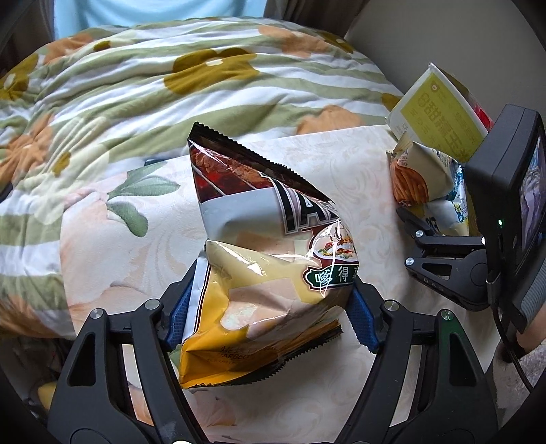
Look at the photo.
From the camera's point of view, is pixel column 380, row 212 or pixel column 287, row 377 farther away? Pixel column 380, row 212 is the farther one.
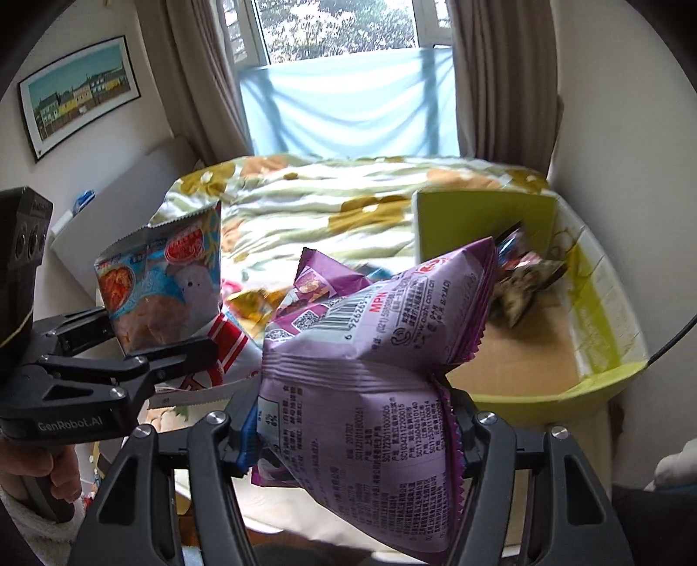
From the camera's point of view, is pixel column 275, row 122 or pixel column 460, row 96 farther away? Pixel column 275, row 122 is the farther one.
